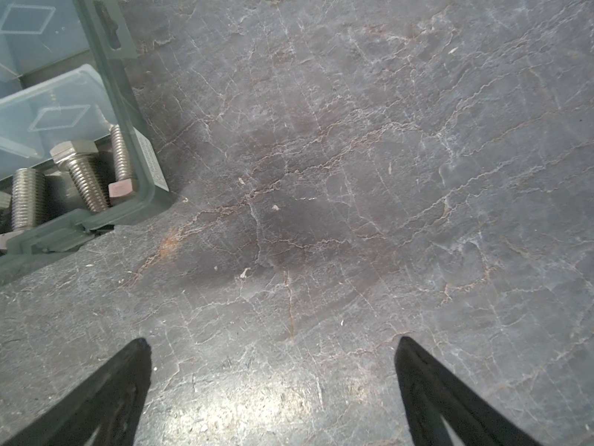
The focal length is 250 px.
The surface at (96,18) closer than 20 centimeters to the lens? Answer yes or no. yes
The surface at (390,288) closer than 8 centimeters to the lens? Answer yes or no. no
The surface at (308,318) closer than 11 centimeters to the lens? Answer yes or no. no
